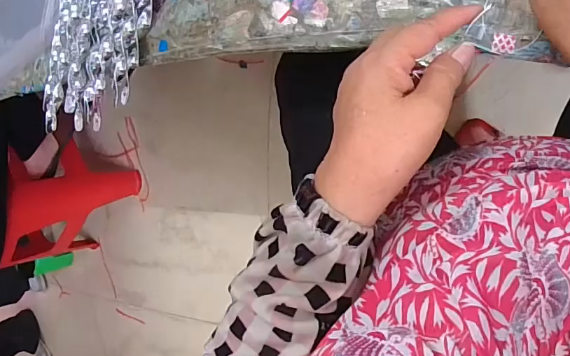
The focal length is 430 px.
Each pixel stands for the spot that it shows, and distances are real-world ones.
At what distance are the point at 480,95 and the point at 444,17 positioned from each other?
73.0cm

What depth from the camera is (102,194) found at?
148.7 cm

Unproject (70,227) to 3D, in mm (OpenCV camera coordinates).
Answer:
(-902, 149, 1592)

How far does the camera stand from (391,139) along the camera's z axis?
0.725 ft

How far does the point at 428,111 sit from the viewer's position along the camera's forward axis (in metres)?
0.223

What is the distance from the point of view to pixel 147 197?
1404 mm

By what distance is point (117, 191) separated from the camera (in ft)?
4.775

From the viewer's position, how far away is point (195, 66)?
4.227ft

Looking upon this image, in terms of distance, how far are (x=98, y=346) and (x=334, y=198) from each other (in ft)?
6.059

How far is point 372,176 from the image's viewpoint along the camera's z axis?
0.740 feet

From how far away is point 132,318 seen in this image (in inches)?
61.03

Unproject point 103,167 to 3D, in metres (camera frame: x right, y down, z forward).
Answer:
(-0.677, -0.060, 1.472)

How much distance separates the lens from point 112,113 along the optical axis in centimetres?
143.5

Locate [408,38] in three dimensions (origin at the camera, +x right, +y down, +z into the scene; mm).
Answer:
(63, -80, 227)
